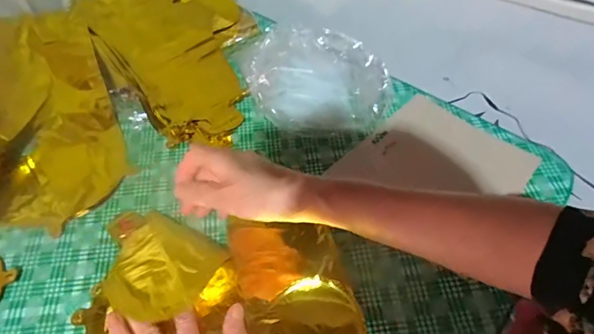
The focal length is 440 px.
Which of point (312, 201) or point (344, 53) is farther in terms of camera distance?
point (344, 53)

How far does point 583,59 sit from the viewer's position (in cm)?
62.4

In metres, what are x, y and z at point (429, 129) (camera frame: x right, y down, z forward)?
(0.169, -0.048, 0.558)

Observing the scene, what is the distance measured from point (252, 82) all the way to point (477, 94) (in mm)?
384

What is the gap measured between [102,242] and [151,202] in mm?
68

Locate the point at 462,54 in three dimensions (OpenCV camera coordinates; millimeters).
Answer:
(267, -182, 703)

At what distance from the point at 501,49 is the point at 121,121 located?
0.57 meters

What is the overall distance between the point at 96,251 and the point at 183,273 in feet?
0.34

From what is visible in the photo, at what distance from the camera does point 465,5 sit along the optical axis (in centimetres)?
63.2

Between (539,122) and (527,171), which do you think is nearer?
(527,171)

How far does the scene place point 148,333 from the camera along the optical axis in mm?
409

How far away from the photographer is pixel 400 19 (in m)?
0.69

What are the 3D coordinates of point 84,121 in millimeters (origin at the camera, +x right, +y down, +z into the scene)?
(-276, -59, 565)

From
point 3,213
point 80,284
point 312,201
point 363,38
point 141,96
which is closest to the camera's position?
point 312,201

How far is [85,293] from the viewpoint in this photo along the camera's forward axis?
0.45 metres

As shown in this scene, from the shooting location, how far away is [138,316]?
421 millimetres

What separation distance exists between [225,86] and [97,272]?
0.29 metres

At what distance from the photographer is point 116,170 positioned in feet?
1.75

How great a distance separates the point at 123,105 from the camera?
0.58 metres

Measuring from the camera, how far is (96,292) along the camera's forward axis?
44.6 cm

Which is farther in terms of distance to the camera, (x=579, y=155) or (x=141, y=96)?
(x=579, y=155)

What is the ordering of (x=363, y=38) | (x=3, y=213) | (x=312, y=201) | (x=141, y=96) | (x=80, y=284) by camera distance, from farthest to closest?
(x=363, y=38) → (x=141, y=96) → (x=3, y=213) → (x=80, y=284) → (x=312, y=201)

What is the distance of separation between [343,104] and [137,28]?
46.1 centimetres
